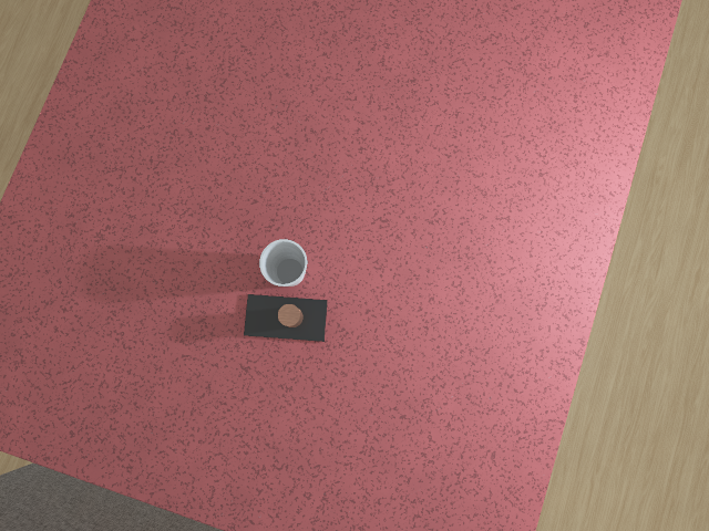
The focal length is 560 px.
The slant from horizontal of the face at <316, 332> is 0°.
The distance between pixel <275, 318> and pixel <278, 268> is 7.9 cm.
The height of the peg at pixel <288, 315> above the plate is 5.9 cm.
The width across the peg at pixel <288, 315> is 3.3 cm.
